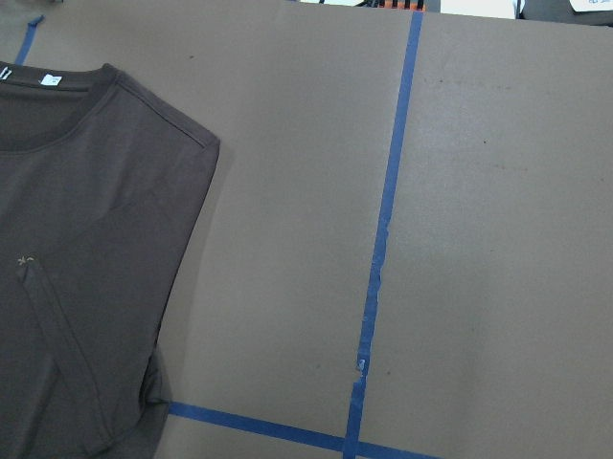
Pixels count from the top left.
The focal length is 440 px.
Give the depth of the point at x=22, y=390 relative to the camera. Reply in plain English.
As far as I can tell, the point at x=22, y=390 is 363 mm from the camera.

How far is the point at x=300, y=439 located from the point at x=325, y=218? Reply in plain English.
From the point at x=300, y=439 to the point at x=325, y=218 it is 177 mm.

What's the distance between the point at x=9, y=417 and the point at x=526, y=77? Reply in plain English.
The direct distance between the point at x=9, y=417 and the point at x=526, y=77 works out to 534 mm.

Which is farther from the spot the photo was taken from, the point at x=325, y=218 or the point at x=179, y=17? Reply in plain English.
Between the point at x=325, y=218 and the point at x=179, y=17, the greater distance from the camera belongs to the point at x=179, y=17.

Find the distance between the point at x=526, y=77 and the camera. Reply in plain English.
The camera is separated from the point at x=526, y=77 by 408 mm.

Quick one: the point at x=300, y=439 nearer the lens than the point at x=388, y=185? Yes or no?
Yes.

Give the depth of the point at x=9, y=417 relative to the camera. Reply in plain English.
Along the camera's viewing axis, the point at x=9, y=417 is 357 mm out.

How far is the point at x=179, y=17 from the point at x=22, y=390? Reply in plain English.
Measured point to point, the point at x=179, y=17 and the point at x=22, y=390 are 382 mm apart.

